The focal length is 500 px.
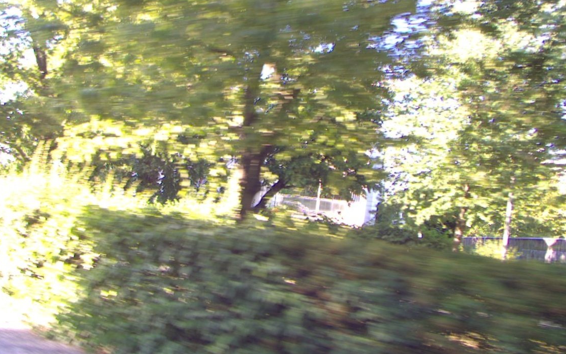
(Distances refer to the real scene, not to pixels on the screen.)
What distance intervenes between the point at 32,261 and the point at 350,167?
15789 millimetres

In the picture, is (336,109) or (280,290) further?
(280,290)

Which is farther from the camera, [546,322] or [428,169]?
[428,169]

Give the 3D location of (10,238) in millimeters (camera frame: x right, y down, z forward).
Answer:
(-3269, 693, 5632)

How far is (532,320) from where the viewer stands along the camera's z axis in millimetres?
3254

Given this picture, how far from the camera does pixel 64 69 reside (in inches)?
125

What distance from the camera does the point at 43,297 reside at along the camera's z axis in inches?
193

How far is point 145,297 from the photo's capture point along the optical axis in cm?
418

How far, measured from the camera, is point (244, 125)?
5264 mm

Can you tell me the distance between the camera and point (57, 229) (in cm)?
556

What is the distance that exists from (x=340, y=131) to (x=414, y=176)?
48.0 feet

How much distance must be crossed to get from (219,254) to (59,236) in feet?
8.71

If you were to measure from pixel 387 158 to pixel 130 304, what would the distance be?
11.7 ft

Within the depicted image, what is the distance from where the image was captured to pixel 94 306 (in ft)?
17.7

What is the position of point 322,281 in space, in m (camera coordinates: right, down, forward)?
(0.28, 0.73, 3.60)

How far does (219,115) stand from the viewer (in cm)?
498

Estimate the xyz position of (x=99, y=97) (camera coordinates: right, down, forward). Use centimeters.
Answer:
(-139, -58, 374)

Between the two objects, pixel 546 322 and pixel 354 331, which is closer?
pixel 546 322

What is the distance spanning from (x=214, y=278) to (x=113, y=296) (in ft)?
5.51

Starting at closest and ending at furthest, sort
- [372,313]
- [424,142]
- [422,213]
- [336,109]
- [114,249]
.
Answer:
[336,109] → [372,313] → [114,249] → [424,142] → [422,213]

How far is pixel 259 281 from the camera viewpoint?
3756 mm

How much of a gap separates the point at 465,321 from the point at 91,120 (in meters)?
3.21

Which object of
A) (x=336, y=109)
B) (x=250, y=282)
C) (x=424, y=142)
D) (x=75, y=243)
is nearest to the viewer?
(x=336, y=109)
